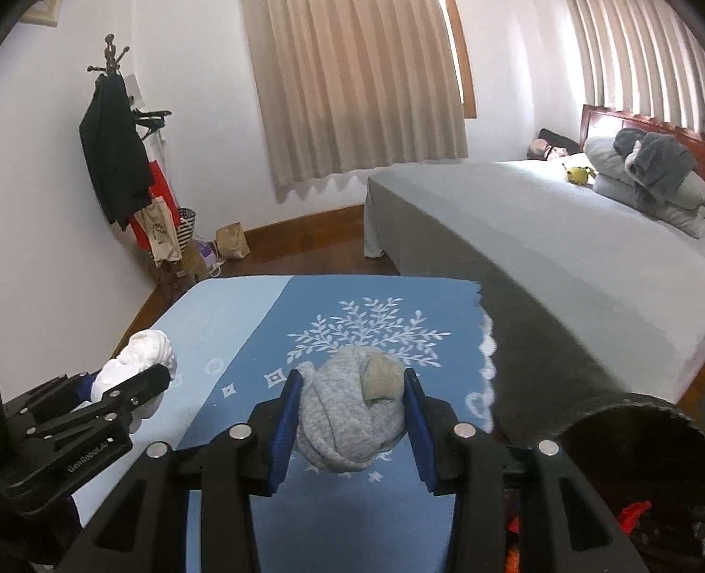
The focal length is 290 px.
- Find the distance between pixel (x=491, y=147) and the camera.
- 2.188 metres
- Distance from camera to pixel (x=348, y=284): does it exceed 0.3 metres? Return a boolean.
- true
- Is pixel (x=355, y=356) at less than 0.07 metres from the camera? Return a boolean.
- false
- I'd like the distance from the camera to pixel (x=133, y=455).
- 0.231 metres
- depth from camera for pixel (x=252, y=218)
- 2.133 metres
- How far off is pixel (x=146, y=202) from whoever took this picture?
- 1.042 metres
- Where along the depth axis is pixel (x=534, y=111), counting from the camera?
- 2.052 metres
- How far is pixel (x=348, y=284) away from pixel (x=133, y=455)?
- 0.421 metres
